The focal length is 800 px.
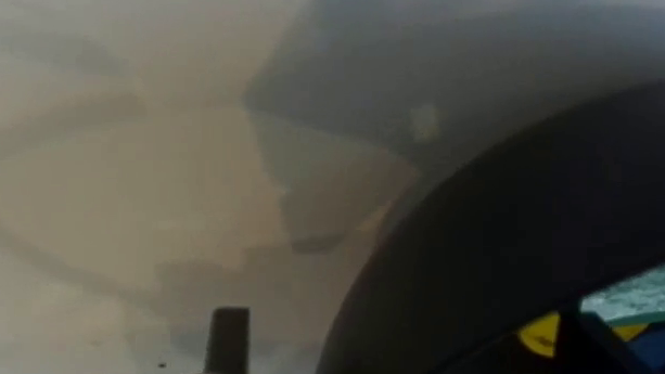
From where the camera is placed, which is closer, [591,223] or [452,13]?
[591,223]

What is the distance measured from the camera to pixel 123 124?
15.7 cm

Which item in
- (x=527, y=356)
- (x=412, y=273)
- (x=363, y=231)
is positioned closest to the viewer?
(x=412, y=273)

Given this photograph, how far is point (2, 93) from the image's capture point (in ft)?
0.485

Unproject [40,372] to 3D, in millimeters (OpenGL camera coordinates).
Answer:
(-80, -51, -209)

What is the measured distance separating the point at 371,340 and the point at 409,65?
0.058 metres

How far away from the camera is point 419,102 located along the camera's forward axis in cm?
16.3

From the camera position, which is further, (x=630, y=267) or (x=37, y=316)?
(x=37, y=316)

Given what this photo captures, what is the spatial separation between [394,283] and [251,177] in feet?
0.174

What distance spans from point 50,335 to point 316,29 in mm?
110

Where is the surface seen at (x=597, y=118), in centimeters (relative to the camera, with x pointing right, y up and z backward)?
(4.2, 1.1, -13.3)

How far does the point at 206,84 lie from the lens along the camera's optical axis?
15.2 cm

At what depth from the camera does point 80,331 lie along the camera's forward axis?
0.200m

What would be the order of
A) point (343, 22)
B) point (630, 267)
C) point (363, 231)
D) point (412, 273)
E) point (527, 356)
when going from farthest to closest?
point (527, 356) → point (363, 231) → point (343, 22) → point (412, 273) → point (630, 267)

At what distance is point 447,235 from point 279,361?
10.6 centimetres

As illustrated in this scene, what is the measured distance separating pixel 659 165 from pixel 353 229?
84 mm

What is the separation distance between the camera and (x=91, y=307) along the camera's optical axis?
194 millimetres

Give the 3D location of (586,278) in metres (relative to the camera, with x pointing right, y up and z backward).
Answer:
(0.031, -0.011, -0.102)

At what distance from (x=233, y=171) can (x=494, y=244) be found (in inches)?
2.78

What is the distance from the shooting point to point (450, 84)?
16.1cm

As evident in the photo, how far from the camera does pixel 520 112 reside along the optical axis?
0.169 meters

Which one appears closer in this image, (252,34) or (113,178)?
(252,34)

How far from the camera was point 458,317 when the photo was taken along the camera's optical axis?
0.110 meters
